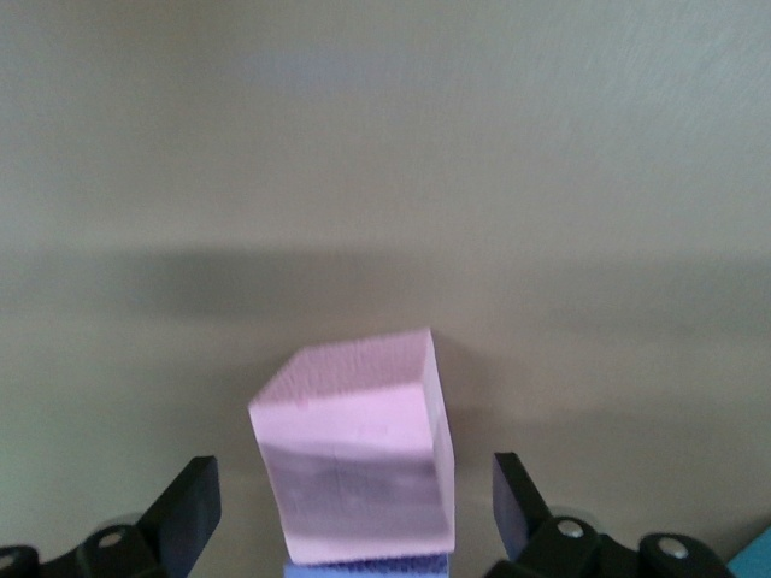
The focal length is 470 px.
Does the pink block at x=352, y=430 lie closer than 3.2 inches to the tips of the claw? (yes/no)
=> yes
